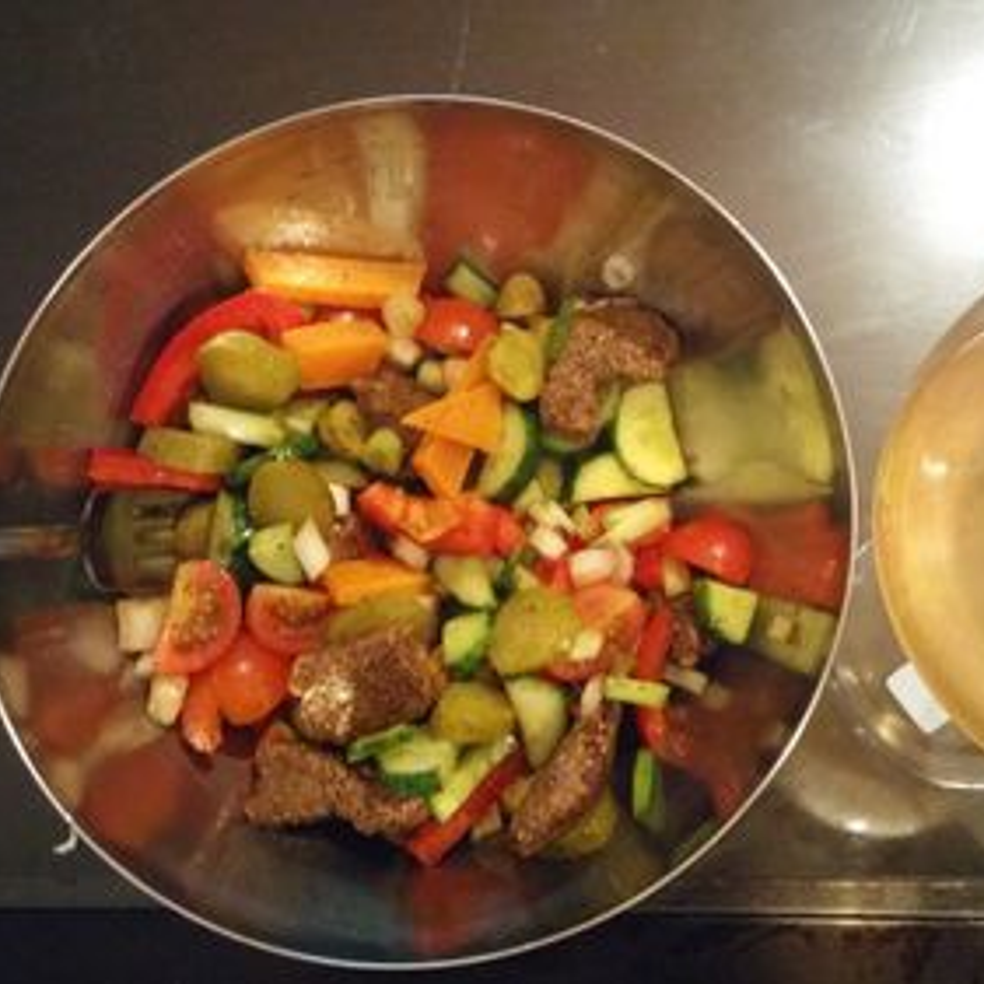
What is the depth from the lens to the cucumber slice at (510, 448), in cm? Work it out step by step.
Edge pixels: (528, 410), (491, 498)
Physical span parallel to the image plane ≈ 2.5 cm
Span in pixels = √((528 - 491)² + (498 - 410)²) = 95 px
Focal length ≈ 1180 px
Distance from the camera = focal length · physical span / span in pixels = 1180 · 2.5 / 95 = 31.1 cm
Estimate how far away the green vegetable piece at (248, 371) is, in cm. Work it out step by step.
Edge pixels: (197, 371), (299, 371)
Physical span parallel to the image plane ≈ 2.6 cm
Span in pixels = 299 - 197 = 102 px
Distance from the camera = focal length · physical span / span in pixels = 1180 · 2.6 / 102 = 30.1 cm
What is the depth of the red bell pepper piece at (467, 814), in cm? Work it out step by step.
Edge pixels: (411, 856), (525, 760)
Physical span parallel to the image plane ≈ 3.7 cm
Span in pixels = √((525 - 411)² + (856 - 760)²) = 149 px
Distance from the camera = focal length · physical span / span in pixels = 1180 · 3.7 / 149 = 29.3 cm
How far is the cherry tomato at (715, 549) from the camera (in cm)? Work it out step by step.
Edge pixels: (671, 528), (754, 562)
Physical span parallel to the image plane ≈ 2.3 cm
Span in pixels = √((754 - 671)² + (562 - 528)²) = 90 px
Distance from the camera = focal length · physical span / span in pixels = 1180 · 2.3 / 90 = 30.2 cm
